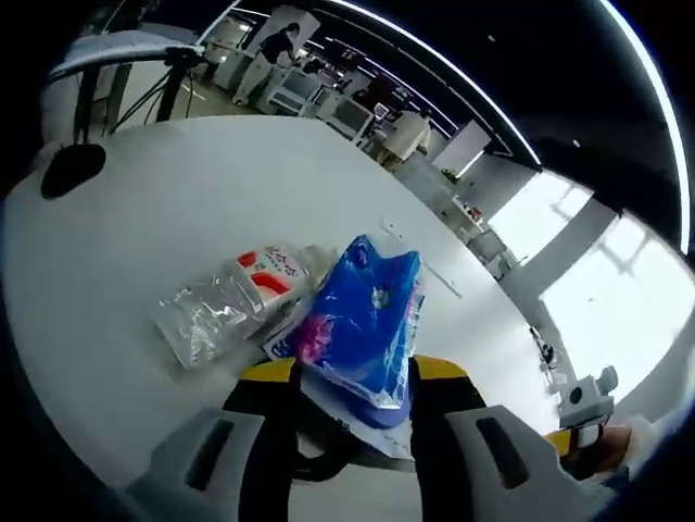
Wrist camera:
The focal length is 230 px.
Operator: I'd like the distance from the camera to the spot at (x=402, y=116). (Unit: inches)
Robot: 95.1
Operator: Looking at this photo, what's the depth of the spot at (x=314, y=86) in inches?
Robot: 86.9
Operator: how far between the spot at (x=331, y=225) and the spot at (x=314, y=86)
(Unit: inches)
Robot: 110.3
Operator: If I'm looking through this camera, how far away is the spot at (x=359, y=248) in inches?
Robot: 8.2
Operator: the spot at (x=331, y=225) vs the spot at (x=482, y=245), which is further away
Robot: spot at (x=482, y=245)
